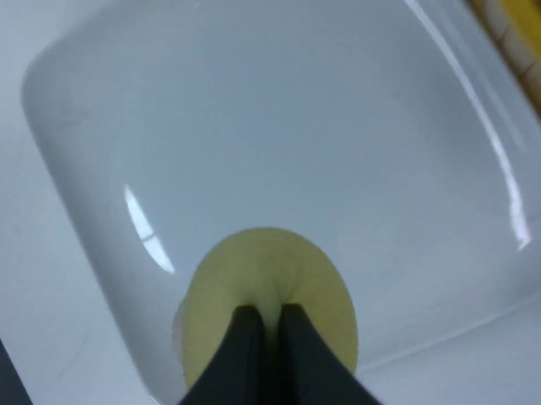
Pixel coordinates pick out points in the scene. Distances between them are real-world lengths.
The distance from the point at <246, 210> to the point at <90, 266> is 11.1 cm.
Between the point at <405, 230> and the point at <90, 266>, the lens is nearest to the point at <405, 230>.
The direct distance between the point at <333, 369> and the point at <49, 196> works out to 29.3 cm.
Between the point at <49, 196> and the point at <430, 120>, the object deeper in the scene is the point at <49, 196>.
